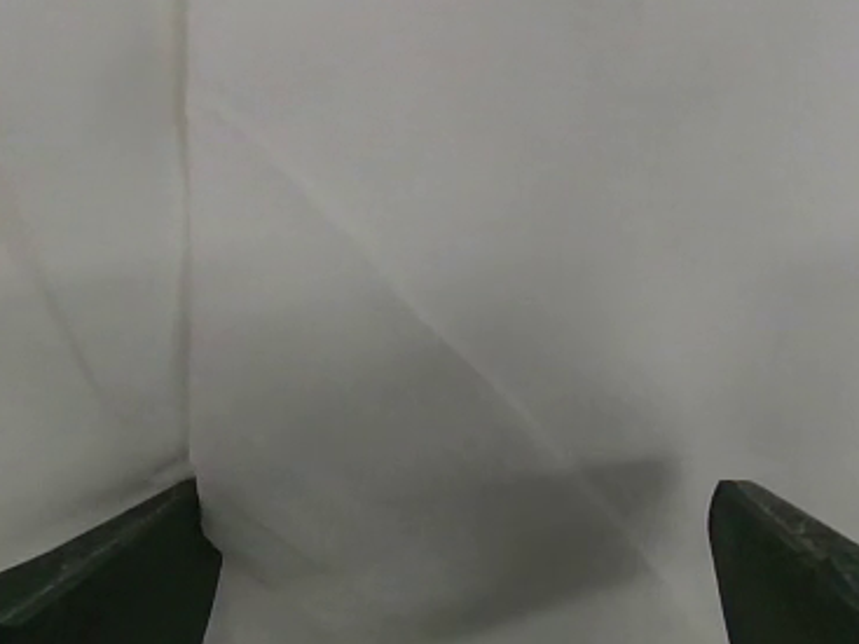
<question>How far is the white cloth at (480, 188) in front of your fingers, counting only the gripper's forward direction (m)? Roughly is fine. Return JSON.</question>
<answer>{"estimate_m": 0.03}</answer>
